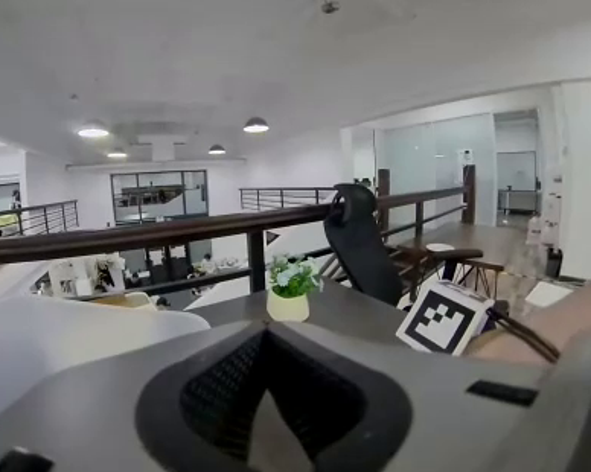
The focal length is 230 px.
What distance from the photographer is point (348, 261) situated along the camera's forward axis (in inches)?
32.91

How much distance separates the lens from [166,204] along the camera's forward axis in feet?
19.12

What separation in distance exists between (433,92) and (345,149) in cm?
192.9

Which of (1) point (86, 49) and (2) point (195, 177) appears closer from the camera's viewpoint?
(1) point (86, 49)

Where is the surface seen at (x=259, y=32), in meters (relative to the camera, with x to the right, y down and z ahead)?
(-0.436, -3.029, 2.629)

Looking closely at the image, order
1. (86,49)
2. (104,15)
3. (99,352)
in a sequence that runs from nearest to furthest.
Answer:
(99,352), (104,15), (86,49)

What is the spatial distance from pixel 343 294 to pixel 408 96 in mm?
3318

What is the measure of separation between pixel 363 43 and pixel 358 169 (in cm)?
242.4

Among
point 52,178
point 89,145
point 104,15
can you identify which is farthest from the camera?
point 89,145

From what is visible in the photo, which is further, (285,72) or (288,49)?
(285,72)

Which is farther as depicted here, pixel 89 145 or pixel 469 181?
pixel 89 145

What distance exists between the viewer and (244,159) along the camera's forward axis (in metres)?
6.41

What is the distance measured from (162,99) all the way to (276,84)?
2.54 metres

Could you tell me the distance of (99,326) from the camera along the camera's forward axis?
225 millimetres

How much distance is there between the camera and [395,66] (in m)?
2.77

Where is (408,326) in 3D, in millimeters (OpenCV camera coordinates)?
(114, 92, 220)

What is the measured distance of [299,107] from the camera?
14.327ft

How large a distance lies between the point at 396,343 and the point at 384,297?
0.41 meters

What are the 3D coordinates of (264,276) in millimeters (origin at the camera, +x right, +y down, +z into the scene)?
(-123, 166, 926)

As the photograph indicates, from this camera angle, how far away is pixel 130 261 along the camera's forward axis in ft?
20.60

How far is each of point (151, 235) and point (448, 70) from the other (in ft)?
12.00

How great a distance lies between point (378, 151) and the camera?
4.70 m

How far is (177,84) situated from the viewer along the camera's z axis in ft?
11.51
